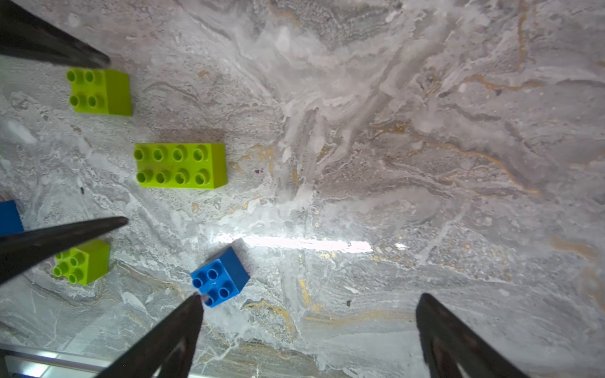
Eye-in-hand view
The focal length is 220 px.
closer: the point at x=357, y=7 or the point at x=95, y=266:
point at x=357, y=7
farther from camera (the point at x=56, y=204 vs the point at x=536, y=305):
point at x=56, y=204
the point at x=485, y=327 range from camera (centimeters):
16.7
